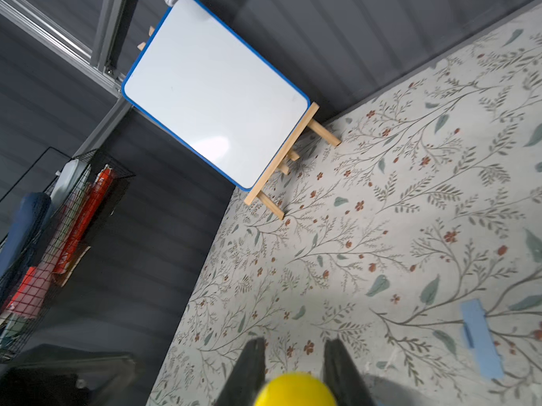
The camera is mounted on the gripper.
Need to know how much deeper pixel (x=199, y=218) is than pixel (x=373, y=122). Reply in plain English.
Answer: 37.2 cm, approximately.
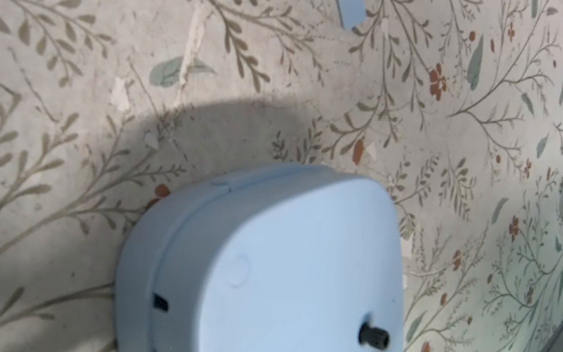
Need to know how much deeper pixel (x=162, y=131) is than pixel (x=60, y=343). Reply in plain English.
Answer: 2.1 cm, approximately.
